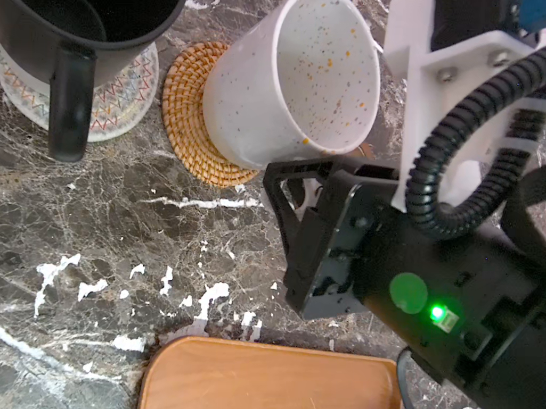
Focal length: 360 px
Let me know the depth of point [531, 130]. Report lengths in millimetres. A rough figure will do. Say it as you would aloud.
one hundred forty-three millimetres
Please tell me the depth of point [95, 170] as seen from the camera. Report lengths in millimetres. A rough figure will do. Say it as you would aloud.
two hundred twenty-nine millimetres
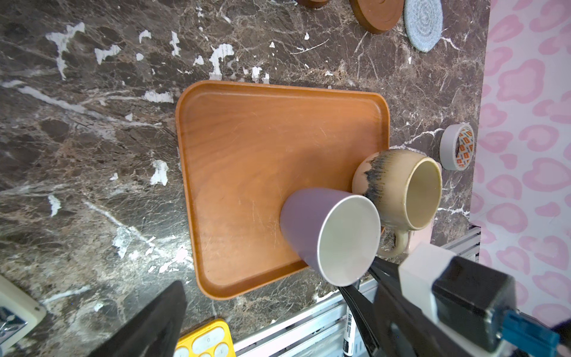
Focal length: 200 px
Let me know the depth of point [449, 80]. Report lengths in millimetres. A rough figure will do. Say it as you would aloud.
four hundred fourteen millimetres
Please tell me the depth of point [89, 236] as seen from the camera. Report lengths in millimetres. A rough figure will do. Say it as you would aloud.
one hundred seventy-eight millimetres
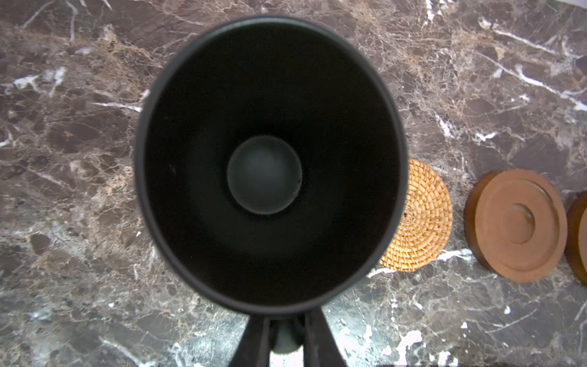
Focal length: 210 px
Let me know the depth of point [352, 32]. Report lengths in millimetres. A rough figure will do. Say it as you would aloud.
two hundred twenty-one millimetres
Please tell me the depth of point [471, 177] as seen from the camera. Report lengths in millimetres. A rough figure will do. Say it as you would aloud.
two hundred twenty-four millimetres
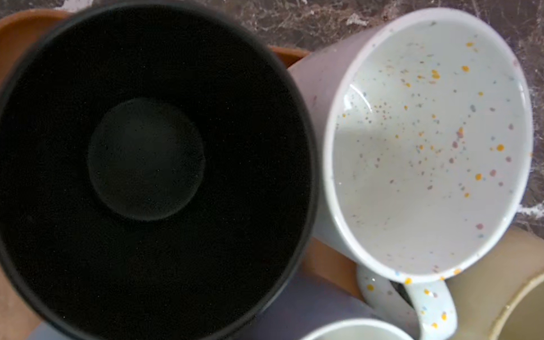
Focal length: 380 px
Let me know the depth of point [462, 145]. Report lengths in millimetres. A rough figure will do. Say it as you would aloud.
one hundred seventy-four millimetres
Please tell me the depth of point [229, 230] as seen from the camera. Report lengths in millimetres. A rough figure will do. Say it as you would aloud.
one hundred fifty millimetres
